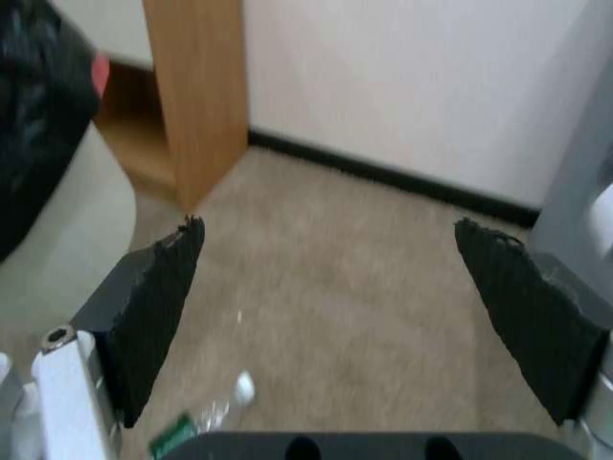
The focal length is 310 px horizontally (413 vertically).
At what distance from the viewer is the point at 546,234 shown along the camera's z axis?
67.5 cm

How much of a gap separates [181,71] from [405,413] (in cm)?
67.6

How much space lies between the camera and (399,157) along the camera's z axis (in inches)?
34.01

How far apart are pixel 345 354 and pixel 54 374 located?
54.1cm

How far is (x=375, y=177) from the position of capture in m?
0.909

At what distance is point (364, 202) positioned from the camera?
0.862 meters

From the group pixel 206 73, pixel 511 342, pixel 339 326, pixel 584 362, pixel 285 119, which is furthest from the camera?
pixel 285 119

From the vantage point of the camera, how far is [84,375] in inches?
2.43

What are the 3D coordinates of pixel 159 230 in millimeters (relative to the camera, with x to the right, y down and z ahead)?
(-353, 3, 739)

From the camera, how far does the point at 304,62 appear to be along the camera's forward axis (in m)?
0.856

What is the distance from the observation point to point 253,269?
685 mm

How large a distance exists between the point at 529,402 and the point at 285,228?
54.5 centimetres

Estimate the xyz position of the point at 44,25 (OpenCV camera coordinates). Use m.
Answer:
(-0.217, -0.125, 0.256)

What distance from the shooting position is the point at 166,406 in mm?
493

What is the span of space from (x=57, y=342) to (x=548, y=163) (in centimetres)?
92.4

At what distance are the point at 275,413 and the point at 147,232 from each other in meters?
0.459

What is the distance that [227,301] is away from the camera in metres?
0.627

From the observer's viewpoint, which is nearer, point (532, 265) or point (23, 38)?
point (532, 265)

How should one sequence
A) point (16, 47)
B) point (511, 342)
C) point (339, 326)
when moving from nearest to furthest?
point (511, 342) → point (16, 47) → point (339, 326)

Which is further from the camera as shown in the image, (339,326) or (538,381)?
(339,326)

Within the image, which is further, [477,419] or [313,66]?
[313,66]

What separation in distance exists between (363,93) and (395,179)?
0.201m

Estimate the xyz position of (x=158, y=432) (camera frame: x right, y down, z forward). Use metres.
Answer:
(-0.226, 0.231, 0.468)
